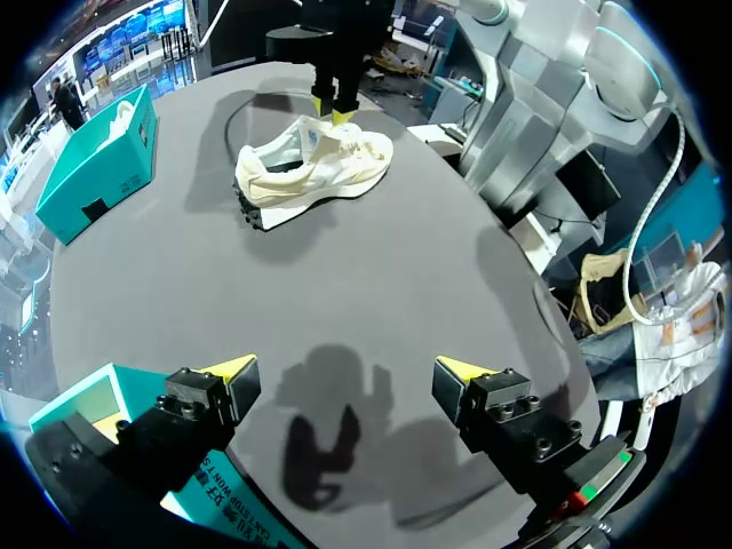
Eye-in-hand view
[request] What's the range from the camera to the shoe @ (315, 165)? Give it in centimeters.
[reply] 30.1 cm from the camera.
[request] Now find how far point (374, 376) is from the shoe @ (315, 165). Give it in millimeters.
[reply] Roughly 286 mm in a straight line.
